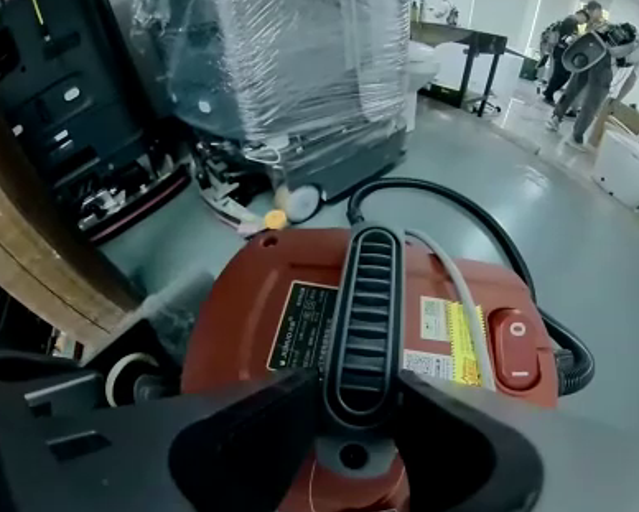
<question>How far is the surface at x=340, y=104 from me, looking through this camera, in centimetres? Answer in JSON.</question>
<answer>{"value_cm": 60.9}</answer>
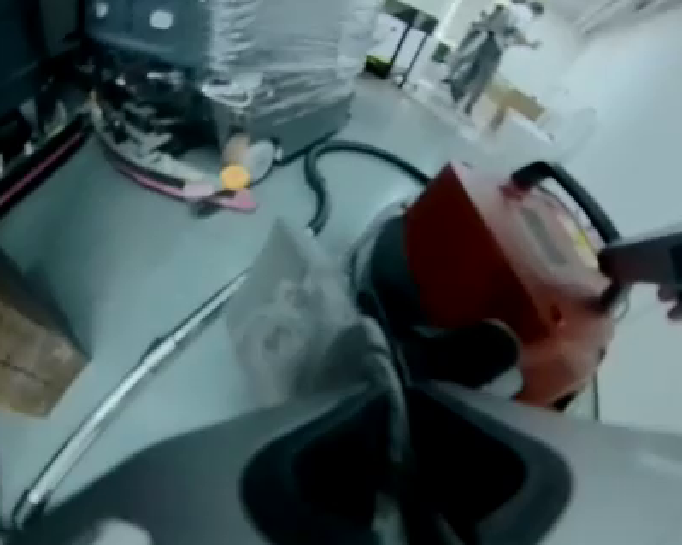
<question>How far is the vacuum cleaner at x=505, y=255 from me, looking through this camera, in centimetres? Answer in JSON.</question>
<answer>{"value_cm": 11.4}</answer>
